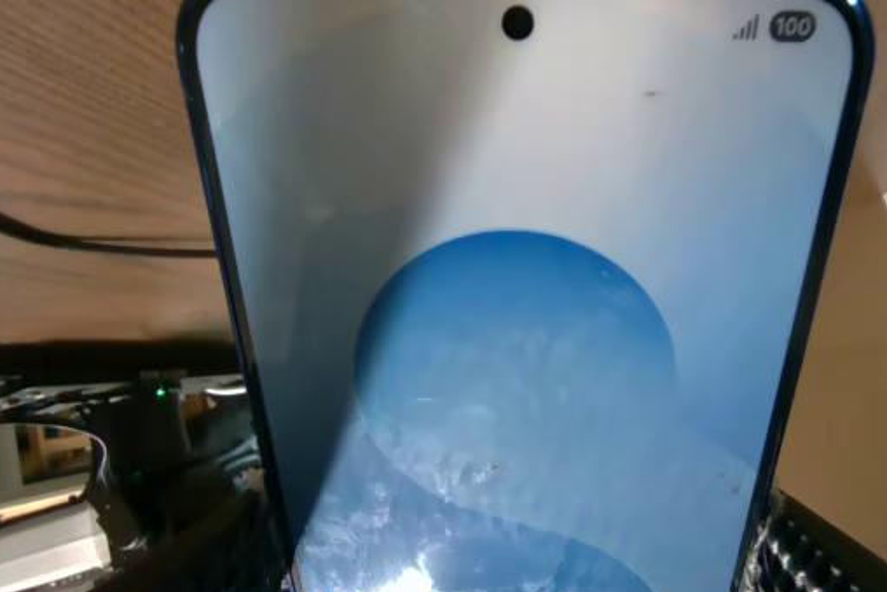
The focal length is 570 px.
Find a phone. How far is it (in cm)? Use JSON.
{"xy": [524, 180], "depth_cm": 6.4}
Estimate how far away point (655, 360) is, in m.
0.073
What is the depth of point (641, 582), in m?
0.089
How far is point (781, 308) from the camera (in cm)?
7.0
